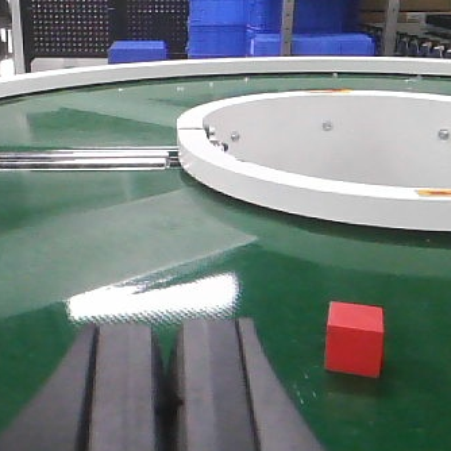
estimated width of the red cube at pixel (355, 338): 3.7 cm
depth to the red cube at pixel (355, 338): 44.5 cm
